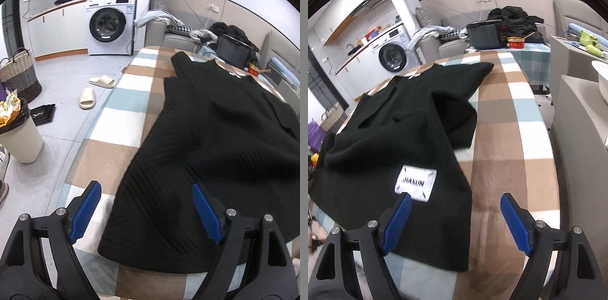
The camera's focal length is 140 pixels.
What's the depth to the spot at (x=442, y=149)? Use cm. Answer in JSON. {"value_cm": 17.3}
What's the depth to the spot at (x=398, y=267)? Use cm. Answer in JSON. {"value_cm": 12.5}
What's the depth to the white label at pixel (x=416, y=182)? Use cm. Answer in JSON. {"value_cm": 18.9}
